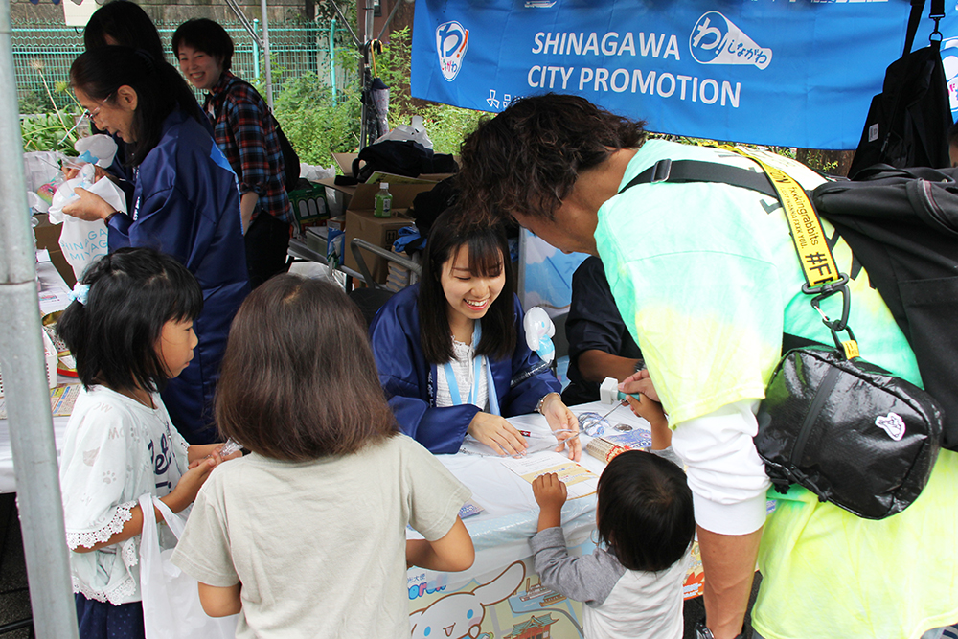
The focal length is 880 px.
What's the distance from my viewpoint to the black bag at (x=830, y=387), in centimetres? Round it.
126cm
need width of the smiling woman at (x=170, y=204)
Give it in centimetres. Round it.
47cm
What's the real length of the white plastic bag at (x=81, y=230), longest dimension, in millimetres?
316mm
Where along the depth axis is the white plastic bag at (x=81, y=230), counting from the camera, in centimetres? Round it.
244cm
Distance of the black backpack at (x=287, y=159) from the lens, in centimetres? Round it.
365cm
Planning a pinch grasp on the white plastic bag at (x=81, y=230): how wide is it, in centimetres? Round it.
21cm
